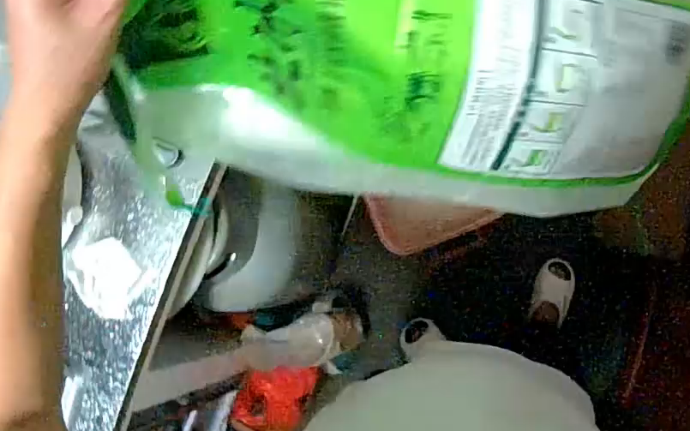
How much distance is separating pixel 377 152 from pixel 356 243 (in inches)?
35.53

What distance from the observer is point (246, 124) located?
42.5 centimetres

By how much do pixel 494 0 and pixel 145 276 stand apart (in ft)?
2.050

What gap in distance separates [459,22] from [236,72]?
175mm

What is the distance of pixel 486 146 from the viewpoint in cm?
35.1

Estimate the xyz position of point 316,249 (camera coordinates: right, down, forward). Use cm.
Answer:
(-6.5, 7.6, 119.6)

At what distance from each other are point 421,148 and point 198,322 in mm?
873

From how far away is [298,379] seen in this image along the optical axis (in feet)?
4.235

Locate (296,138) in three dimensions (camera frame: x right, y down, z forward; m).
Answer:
(-0.039, -0.062, 0.422)

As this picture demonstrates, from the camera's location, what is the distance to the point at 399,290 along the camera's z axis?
4.368 ft

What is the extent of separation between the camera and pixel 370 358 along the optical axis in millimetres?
1433

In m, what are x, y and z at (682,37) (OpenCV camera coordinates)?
(0.241, -0.118, 0.301)

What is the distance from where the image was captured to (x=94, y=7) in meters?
0.231

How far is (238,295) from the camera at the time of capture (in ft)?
3.387

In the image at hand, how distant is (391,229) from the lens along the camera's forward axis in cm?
121.7

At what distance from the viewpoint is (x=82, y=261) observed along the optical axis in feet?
2.419
